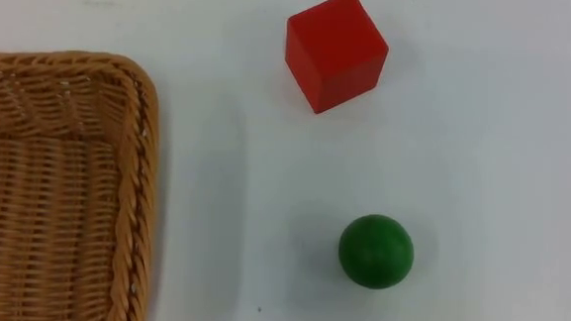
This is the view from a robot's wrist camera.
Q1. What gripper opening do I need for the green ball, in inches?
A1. 1.7 inches

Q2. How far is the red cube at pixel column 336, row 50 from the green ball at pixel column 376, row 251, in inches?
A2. 5.1 inches

